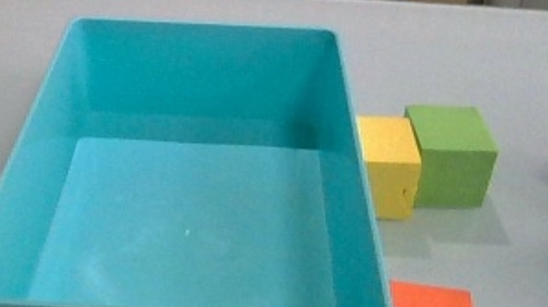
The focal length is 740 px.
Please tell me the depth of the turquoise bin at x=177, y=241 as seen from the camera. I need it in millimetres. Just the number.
569
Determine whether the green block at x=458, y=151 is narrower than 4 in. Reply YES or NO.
YES
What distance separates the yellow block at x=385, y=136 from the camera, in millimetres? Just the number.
582
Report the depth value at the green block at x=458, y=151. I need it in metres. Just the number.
0.57
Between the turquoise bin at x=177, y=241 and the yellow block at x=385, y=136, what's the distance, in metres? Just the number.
0.18
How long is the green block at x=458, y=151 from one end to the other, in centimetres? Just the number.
8
